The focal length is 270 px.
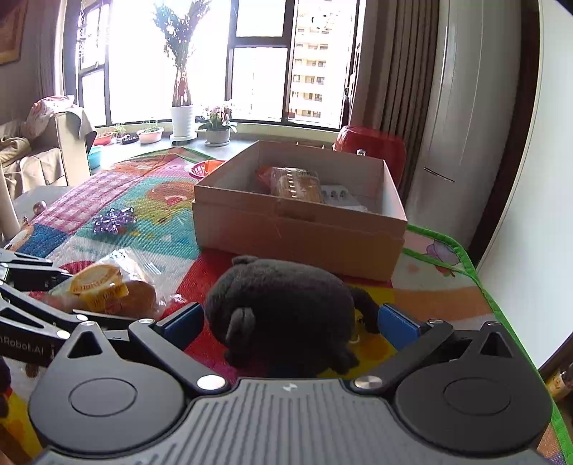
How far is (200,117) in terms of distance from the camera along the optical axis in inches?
104.49

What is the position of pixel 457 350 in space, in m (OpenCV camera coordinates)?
(0.056, 0.037, 0.071)

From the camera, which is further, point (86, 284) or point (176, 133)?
point (176, 133)

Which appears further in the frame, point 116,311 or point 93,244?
point 93,244

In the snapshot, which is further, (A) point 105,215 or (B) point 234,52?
(B) point 234,52

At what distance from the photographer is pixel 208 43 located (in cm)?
234.6

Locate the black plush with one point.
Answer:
(287,311)

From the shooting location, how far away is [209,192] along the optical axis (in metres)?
0.235

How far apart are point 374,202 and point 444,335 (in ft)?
1.112

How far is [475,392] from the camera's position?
0.141ft

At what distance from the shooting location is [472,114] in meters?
0.667

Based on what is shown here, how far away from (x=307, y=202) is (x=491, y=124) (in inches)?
35.51

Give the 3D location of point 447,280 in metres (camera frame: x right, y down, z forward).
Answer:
(0.166, 0.042, 0.245)

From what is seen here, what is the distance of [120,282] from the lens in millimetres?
157

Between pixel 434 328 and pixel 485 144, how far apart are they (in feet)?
3.191

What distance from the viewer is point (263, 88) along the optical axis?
2660mm

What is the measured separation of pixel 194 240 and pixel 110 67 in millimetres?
4055

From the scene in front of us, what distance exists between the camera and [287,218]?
231 millimetres
